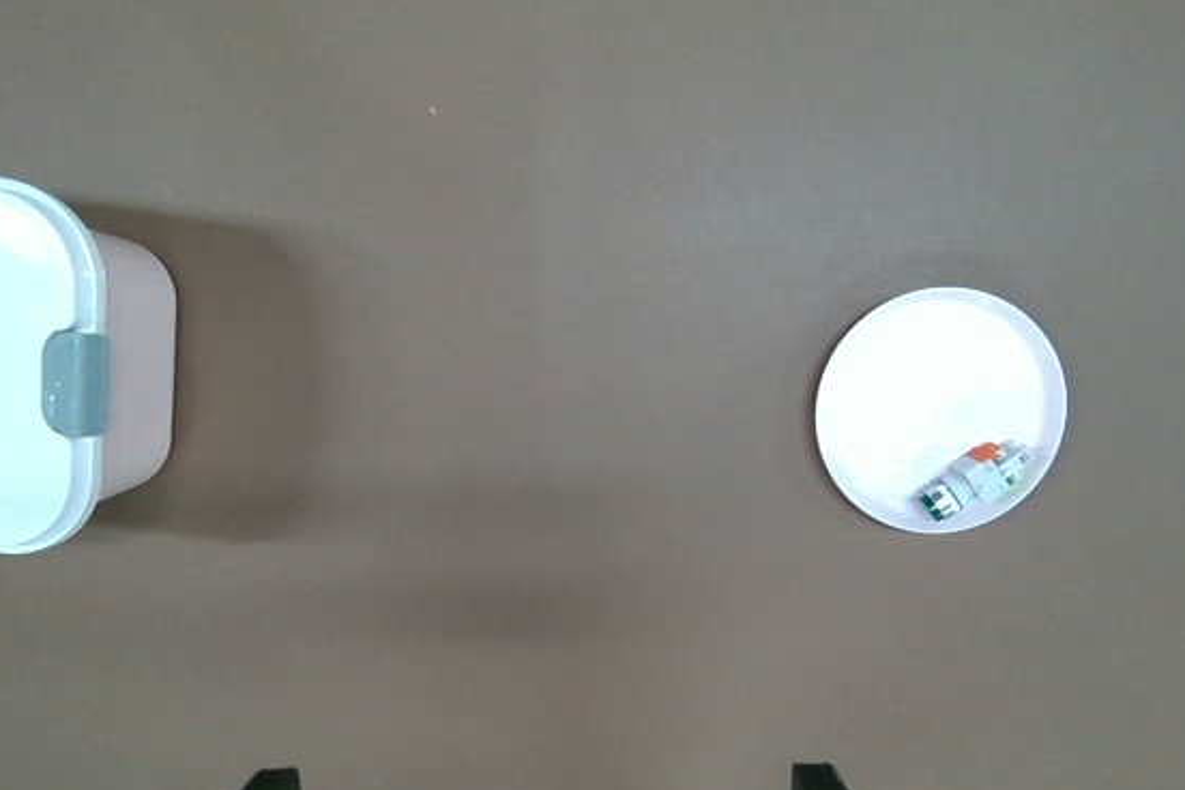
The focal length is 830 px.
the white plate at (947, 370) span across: 186 millimetres.
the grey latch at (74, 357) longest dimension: 64 millimetres.
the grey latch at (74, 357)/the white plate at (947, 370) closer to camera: The grey latch.
